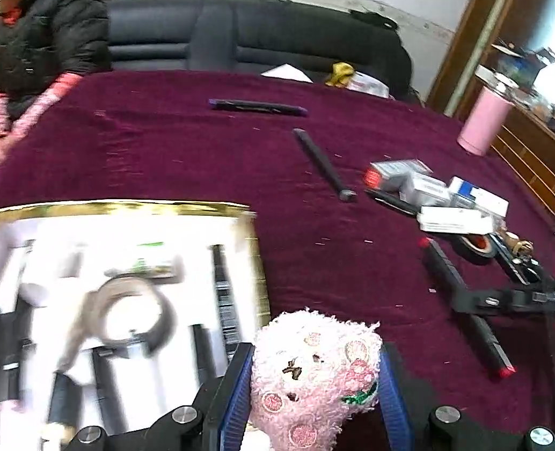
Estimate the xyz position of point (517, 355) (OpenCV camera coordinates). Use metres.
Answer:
(0.229, 0.118, 0.235)

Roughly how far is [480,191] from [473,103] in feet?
4.035

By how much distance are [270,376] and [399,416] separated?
4.5 centimetres

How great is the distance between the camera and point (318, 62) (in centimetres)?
134.1

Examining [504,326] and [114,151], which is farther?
[114,151]

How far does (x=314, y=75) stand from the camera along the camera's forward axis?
134.9cm

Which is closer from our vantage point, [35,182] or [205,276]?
[205,276]

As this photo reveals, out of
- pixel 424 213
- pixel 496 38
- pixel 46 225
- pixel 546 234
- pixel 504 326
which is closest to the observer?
pixel 46 225

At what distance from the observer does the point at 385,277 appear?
280 millimetres

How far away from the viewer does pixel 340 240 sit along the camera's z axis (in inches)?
12.03

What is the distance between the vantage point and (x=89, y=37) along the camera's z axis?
25.27 inches

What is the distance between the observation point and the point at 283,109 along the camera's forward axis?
19.30 inches

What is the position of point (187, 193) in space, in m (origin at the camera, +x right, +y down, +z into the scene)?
(-0.089, -0.033, 0.318)

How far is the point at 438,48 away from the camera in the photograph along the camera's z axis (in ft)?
5.123

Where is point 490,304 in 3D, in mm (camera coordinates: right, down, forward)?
(166, 58, 212)

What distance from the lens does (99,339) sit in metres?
0.178

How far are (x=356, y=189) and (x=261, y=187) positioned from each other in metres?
0.113

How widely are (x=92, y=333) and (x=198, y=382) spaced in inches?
3.03

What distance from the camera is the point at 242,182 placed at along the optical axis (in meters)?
0.345

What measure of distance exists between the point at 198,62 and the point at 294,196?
3.746ft

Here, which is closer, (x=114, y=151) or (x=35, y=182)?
(x=35, y=182)

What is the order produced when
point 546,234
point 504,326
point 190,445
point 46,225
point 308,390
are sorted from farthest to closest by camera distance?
point 546,234
point 504,326
point 46,225
point 308,390
point 190,445

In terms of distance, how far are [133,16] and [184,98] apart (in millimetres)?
1009
